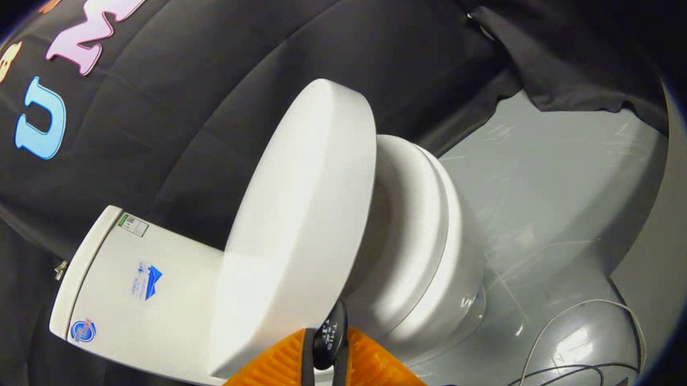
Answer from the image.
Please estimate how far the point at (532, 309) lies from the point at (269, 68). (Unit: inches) around 34.6 in
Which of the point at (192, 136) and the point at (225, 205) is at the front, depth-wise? the point at (192, 136)
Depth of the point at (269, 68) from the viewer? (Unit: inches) around 23.4 in
